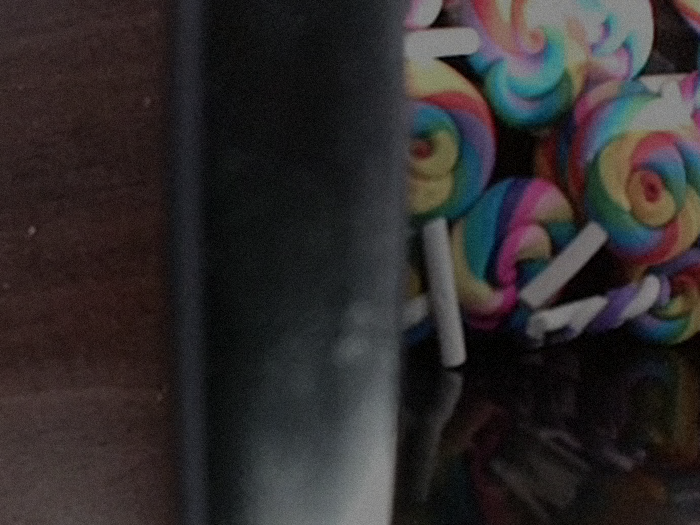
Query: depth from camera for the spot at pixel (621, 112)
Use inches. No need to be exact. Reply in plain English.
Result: Approximately 4 inches.
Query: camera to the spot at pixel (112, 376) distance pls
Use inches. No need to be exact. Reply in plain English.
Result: It's 6 inches away.
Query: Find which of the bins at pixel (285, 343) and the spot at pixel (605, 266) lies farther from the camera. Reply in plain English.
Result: The spot at pixel (605, 266) lies farther out.
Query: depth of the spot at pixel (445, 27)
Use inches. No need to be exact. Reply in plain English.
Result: Somewhere near 4 inches.
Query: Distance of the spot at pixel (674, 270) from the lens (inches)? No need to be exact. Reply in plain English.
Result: Approximately 4 inches.
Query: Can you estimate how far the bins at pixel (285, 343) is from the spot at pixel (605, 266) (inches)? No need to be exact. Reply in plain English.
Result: That's roughly 3 inches.
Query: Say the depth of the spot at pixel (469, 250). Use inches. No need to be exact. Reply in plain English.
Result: Somewhere near 4 inches.
